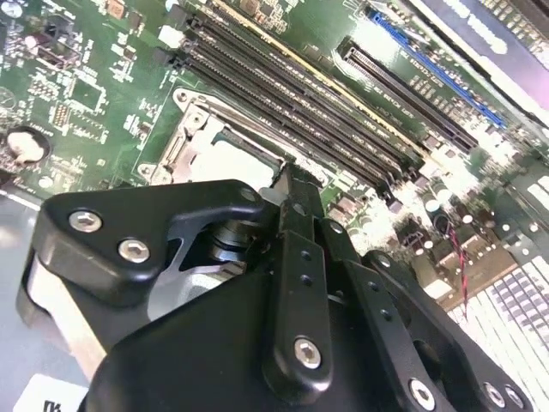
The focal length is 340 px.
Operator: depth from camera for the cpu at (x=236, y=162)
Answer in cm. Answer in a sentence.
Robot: The camera is separated from the cpu at (x=236, y=162) by 19.8 centimeters.
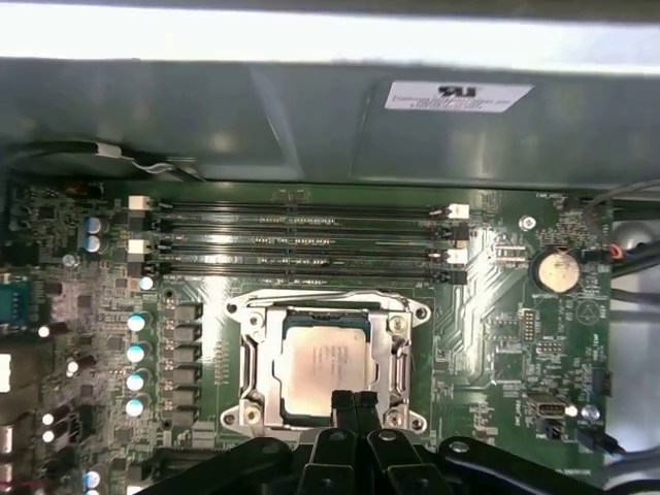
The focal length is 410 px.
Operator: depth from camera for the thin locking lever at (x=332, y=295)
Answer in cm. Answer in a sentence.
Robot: The camera is separated from the thin locking lever at (x=332, y=295) by 20.2 centimeters.
